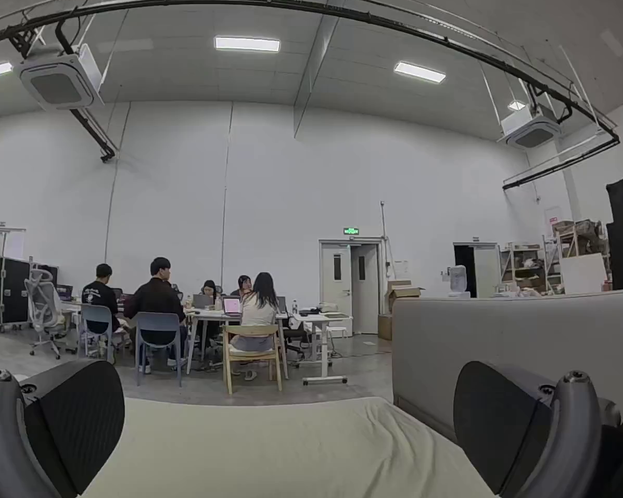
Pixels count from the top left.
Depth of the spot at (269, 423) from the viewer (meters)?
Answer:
The estimated depth of the spot at (269, 423) from the camera is 1.103 m.
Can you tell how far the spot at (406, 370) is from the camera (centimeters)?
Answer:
The range from the camera to the spot at (406, 370) is 124.1 cm.
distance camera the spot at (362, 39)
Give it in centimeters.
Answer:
From the viewpoint of this photo, the spot at (362, 39) is 467.4 cm away.
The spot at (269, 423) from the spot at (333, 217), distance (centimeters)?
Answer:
The vector from the spot at (269, 423) to the spot at (333, 217) has a length of 575.7 cm.
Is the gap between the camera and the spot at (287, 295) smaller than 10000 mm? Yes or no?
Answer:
Yes.
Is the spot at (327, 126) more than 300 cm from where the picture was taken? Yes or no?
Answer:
Yes.
